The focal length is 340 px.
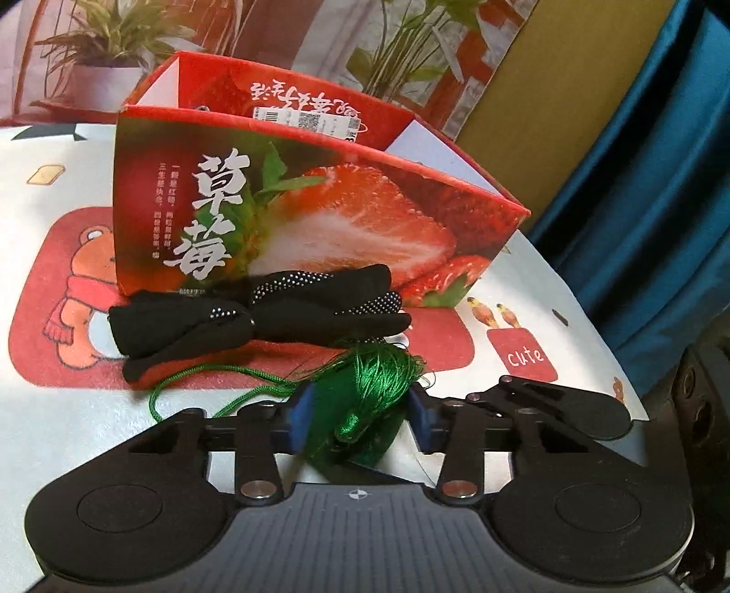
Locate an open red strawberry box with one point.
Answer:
(320, 196)

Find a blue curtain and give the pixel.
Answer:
[662, 183]

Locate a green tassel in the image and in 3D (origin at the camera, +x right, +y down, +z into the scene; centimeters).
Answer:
(365, 388), at (0.2, 3.4, 13.9)

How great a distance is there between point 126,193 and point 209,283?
0.08 metres

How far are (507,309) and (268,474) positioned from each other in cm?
36.8

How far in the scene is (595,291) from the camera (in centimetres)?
52.1

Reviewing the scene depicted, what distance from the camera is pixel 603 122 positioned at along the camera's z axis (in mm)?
532

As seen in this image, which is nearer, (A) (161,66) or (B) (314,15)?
(A) (161,66)

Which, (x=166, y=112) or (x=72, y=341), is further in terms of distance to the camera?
(x=72, y=341)

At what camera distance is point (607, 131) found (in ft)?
1.69

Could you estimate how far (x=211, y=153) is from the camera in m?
0.14

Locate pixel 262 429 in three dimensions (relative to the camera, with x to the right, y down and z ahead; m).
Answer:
(-0.027, 0.033, 0.085)

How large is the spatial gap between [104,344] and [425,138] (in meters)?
0.37

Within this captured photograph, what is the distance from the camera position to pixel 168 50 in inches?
13.78

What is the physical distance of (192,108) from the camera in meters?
0.28

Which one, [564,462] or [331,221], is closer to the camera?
[564,462]

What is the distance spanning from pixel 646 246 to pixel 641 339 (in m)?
0.16

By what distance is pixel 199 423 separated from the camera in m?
0.08

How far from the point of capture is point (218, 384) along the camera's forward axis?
177 mm

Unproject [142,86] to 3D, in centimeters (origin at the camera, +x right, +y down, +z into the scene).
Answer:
(-12.4, -12.4, 13.2)

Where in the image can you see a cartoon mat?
(69, 192)

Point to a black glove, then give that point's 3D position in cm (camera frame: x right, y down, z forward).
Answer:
[260, 315], at (-5.8, 0.5, 19.0)
